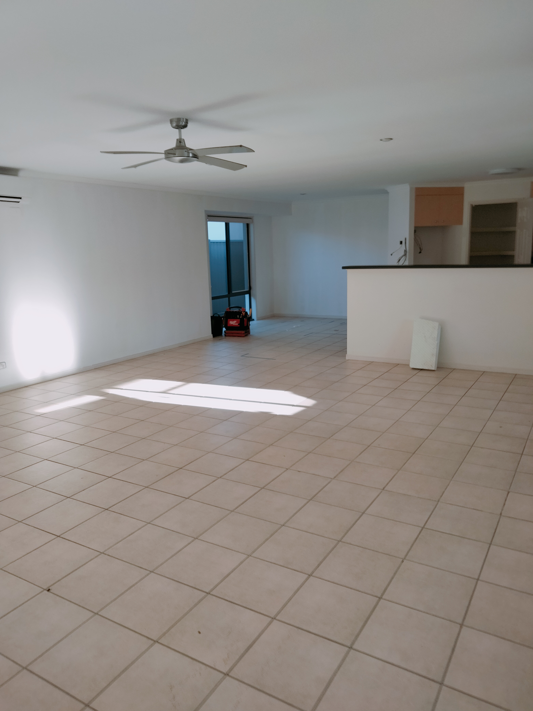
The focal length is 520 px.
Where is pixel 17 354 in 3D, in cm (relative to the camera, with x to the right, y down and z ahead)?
(-277, -1, 582)

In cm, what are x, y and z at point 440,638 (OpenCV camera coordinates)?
(65, 107, 197)

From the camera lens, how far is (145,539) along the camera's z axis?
107 inches

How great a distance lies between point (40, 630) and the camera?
6.89ft

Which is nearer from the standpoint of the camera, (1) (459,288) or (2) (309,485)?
(2) (309,485)

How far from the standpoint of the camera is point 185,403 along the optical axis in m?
5.09

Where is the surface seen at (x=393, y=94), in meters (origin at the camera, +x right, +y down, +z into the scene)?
(0.81, -1.66, 3.32)

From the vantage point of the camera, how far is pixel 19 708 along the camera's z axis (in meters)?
1.74

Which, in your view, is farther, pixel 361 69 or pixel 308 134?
pixel 308 134

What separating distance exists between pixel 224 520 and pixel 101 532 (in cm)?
66

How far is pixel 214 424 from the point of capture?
175 inches

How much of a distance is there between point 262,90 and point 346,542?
262 centimetres

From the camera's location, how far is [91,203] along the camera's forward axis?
21.3ft

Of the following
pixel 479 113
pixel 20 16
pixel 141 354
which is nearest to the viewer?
pixel 20 16

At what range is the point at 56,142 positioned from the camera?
172 inches

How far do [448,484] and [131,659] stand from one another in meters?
2.08

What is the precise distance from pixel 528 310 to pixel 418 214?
3.02 meters

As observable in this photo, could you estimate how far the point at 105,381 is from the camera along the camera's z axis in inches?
239

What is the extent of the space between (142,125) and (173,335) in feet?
14.6

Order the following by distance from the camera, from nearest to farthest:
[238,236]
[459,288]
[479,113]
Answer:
[479,113] < [459,288] < [238,236]

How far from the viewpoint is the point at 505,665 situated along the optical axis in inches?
72.1

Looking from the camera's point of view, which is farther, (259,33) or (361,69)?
(361,69)

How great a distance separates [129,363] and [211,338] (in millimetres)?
2021
